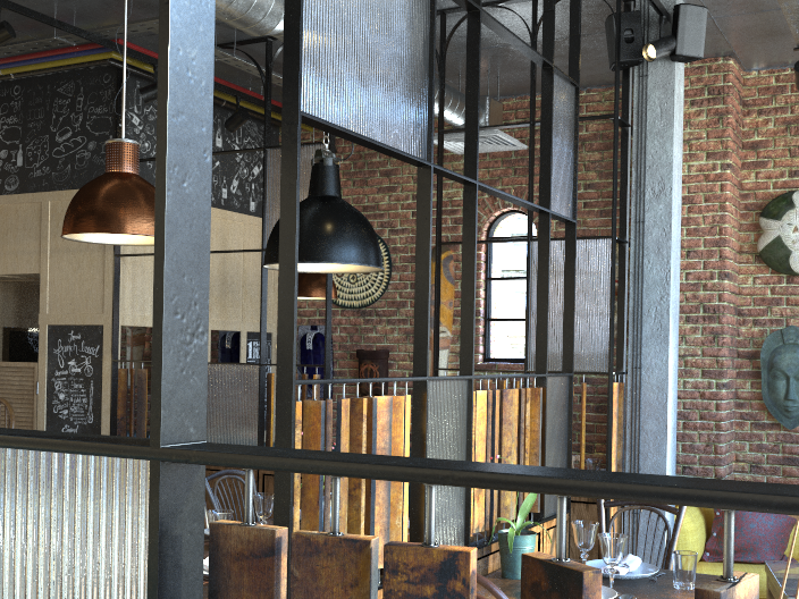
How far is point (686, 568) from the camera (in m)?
3.329
